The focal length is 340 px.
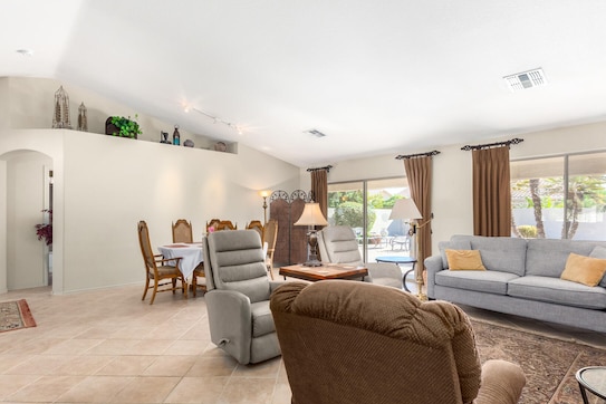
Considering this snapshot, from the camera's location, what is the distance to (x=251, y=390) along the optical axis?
2276 millimetres

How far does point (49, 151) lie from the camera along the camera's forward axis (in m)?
5.06

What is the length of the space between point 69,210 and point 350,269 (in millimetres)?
4286

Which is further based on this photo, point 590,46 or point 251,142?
point 251,142

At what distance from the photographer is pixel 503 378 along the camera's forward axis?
4.30 feet

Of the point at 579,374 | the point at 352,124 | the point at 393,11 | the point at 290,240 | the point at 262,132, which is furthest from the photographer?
the point at 290,240

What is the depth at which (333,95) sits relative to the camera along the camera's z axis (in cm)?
443

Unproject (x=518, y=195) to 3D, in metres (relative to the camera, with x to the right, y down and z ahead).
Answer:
(3.10, -0.08, 4.93)

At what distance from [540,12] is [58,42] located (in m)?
5.16

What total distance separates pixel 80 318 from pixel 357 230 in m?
4.94

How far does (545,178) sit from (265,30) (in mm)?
4166

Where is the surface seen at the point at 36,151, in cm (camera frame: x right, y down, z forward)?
(-395, -75, 507)

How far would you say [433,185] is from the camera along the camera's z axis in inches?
225

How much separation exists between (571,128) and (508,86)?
1.56m

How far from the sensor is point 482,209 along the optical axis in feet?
16.4

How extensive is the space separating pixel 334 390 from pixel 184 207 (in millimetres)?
5819

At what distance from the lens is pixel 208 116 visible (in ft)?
19.9

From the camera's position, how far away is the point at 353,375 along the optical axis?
1020 mm

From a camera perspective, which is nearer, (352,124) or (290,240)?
(352,124)

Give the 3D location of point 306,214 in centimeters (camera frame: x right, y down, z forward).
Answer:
(4, 18, 455)

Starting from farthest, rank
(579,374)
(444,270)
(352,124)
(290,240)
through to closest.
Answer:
(290,240), (352,124), (444,270), (579,374)

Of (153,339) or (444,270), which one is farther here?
(444,270)

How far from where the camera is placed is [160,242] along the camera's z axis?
19.8 ft
